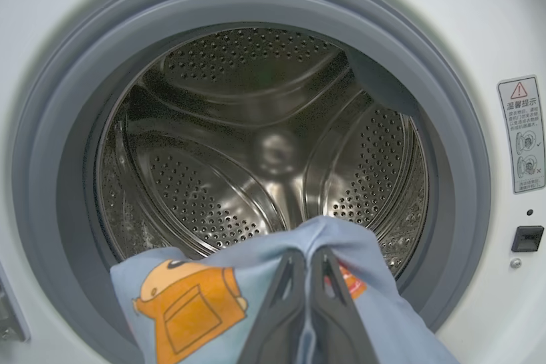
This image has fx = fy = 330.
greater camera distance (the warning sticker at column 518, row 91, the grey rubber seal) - The warning sticker
